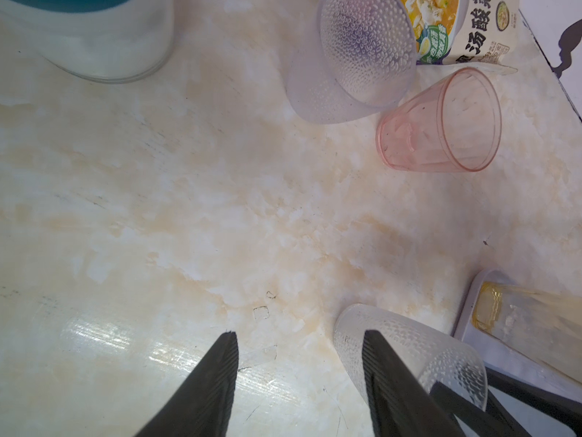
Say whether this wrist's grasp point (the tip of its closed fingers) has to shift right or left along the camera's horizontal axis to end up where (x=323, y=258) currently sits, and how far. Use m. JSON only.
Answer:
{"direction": "right", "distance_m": 0.029}

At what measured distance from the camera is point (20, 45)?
0.143 m

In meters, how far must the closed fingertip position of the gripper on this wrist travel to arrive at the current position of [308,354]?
0.148

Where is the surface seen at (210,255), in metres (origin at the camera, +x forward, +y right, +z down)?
(0.190, -0.061, 0.026)

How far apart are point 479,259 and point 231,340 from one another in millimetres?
348

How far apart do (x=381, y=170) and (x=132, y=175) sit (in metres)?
0.216

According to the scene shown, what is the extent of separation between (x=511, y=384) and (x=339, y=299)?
13.0cm

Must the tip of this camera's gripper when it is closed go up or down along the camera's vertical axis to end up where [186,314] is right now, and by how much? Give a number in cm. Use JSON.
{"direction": "down", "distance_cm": 1.9}

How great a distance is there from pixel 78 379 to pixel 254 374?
0.117 m

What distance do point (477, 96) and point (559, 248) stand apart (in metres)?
0.381

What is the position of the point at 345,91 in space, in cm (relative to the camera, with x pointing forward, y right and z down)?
(13.4, 3.1, -6.7)

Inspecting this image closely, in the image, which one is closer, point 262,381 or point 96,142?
point 96,142

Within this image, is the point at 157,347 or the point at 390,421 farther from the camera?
the point at 157,347

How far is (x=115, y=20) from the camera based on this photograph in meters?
0.105

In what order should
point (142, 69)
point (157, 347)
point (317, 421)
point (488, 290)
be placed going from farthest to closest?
point (488, 290) → point (317, 421) → point (157, 347) → point (142, 69)

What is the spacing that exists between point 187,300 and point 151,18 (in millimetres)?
164

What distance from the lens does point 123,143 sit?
16.5cm

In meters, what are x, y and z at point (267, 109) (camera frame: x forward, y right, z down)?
(0.199, -0.019, -0.085)

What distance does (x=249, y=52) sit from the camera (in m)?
0.190

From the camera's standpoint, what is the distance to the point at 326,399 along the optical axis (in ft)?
0.778

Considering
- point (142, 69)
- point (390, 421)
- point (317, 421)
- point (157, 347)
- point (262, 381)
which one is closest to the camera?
point (390, 421)

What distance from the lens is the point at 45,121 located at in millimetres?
150

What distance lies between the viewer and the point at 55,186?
0.154 meters

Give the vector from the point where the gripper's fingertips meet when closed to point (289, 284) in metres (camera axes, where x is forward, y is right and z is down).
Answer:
(0.120, -0.003, 0.006)

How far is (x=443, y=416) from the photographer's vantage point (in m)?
0.059

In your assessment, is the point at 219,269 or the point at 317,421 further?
the point at 317,421

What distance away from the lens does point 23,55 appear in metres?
0.144
